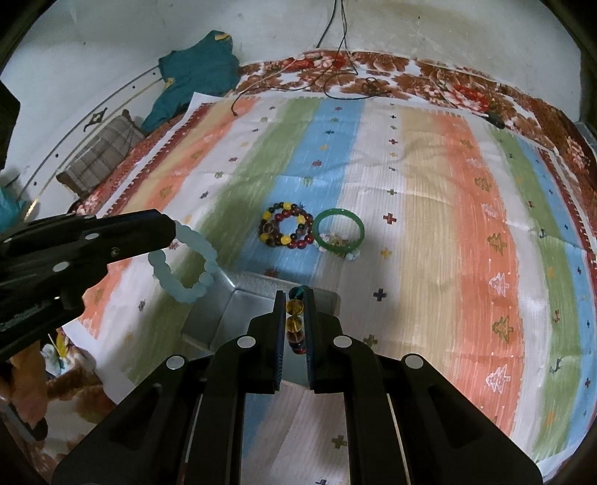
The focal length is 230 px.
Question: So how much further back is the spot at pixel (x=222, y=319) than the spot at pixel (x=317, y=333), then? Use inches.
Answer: about 7.1 in

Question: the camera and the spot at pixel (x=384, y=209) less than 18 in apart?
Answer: yes

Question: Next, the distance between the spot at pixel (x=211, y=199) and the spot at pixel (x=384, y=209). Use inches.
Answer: about 11.9 in

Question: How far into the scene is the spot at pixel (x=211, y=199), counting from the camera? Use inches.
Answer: about 15.8 in

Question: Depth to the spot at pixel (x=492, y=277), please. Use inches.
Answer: about 9.3 in

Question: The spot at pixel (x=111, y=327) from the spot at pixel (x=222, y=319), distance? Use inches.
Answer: about 8.9 in

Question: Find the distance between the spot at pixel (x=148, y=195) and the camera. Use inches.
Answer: about 18.1 in

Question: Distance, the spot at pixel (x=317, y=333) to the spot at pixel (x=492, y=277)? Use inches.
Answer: about 12.1 in

